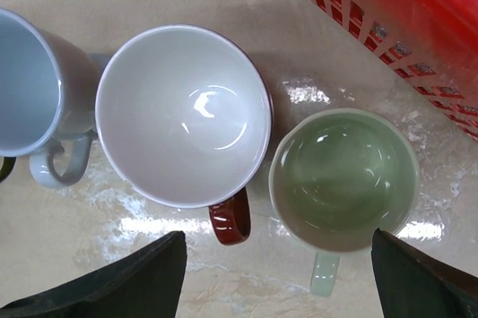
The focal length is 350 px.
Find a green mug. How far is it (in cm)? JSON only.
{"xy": [344, 173], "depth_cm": 28.7}
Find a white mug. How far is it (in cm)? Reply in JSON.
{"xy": [42, 78], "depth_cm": 26.3}
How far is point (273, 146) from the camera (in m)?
0.29
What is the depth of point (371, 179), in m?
0.28
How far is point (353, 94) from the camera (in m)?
0.28
